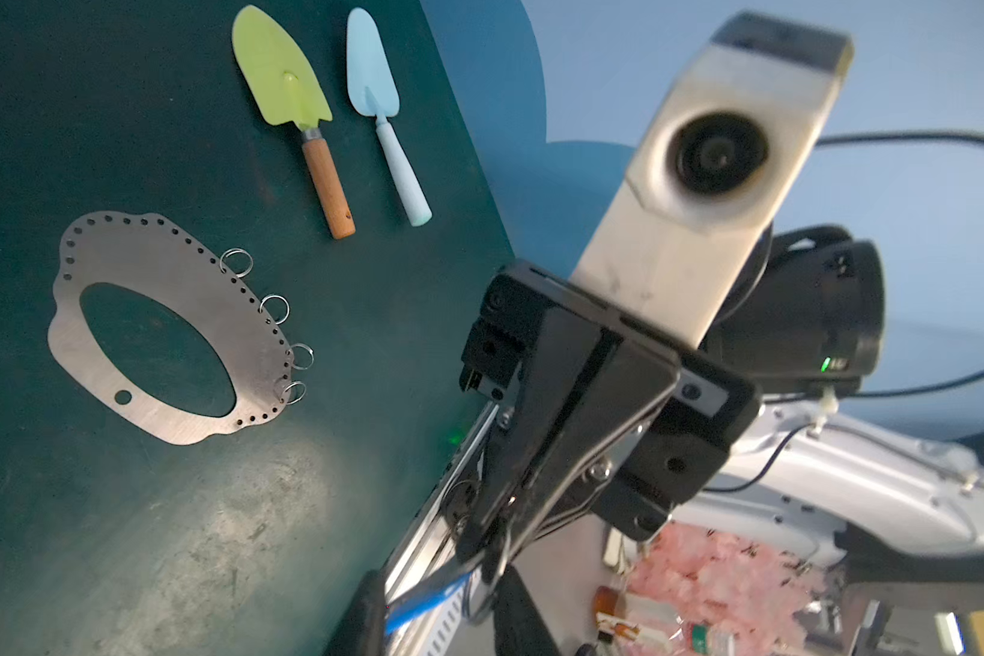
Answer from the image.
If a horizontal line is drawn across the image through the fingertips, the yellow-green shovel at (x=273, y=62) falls above it.
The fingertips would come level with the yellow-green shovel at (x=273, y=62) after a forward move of 35.2 cm.
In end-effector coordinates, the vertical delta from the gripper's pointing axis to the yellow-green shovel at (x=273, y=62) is 14.1 cm up.
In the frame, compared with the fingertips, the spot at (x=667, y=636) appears lower.
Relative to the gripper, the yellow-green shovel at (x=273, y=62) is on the left.
